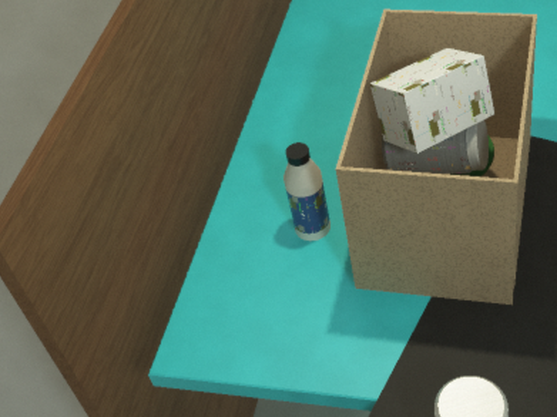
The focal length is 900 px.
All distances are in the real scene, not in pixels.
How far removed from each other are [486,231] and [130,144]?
51.4 cm

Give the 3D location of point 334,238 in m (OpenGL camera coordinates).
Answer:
(0.076, -0.041, -1.226)

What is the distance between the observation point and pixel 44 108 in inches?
107.15

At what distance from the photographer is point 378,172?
98.9 cm

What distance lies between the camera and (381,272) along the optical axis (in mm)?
1123

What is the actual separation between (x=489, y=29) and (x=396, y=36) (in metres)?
0.126

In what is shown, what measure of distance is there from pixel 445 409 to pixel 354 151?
0.324 meters

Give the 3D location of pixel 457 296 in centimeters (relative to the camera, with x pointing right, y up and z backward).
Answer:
(22.5, -11.1, -112.0)

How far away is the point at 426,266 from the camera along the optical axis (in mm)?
1091

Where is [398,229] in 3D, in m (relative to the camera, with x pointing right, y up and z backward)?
(0.141, -0.025, -1.053)

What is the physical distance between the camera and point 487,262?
3.462ft

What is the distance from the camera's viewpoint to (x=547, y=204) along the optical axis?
1203mm

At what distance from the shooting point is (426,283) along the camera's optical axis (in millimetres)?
1117

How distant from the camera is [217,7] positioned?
153.7 cm

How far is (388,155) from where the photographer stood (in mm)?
1132
